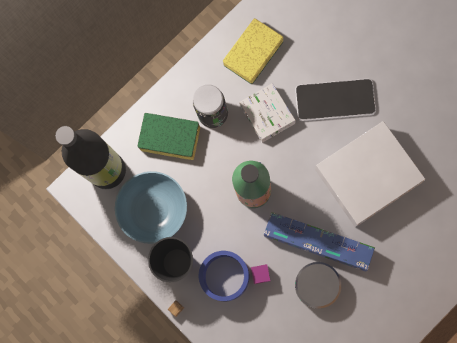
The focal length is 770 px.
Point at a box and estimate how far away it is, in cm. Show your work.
Pixel: (267, 113)
Edges: (255, 93), (279, 132)
Apparent size = √((279 − 255)² + (132 − 93)²) = 46 px
Real size ≈ 9.0 cm
Depth = focal length × real size / apparent size = 770 × 9.0 / 46 = 150.7 cm
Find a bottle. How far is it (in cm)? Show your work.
Pixel: (252, 184)
Edges: (234, 185), (270, 182)
Apparent size = √((270 − 234)² + (185 − 182)²) = 36 px
Real size ≈ 6.4 cm
Depth = focal length × real size / apparent size = 770 × 6.4 / 36 = 136.9 cm
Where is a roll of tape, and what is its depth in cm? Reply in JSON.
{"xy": [208, 263], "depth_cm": 143.8}
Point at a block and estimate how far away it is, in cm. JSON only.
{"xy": [176, 308], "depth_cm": 144.2}
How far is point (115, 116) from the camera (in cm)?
218.4
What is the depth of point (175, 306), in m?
1.44
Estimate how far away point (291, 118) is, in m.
1.49
